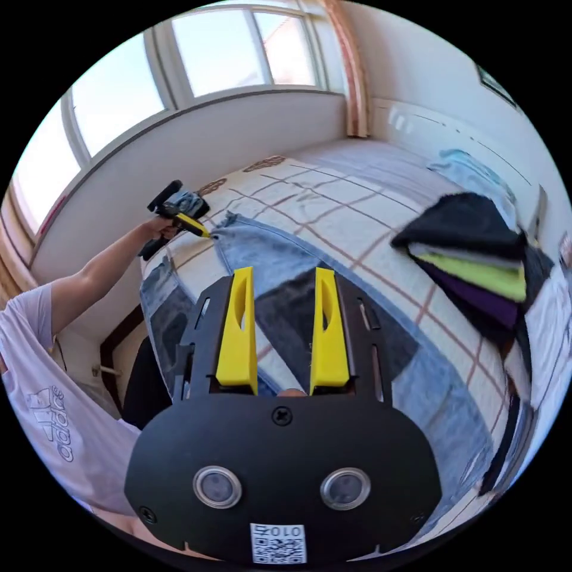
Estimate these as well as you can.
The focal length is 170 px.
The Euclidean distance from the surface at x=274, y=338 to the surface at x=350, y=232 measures 29.9cm.
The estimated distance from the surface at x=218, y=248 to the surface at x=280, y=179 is 43.5cm.
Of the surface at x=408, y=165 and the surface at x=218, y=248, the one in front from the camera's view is the surface at x=218, y=248.
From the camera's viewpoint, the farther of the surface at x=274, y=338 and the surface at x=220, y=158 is the surface at x=220, y=158.
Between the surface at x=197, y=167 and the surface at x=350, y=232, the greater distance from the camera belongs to the surface at x=197, y=167.
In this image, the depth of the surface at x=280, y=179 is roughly 60.8cm.
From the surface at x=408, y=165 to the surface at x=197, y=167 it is 116.3cm.
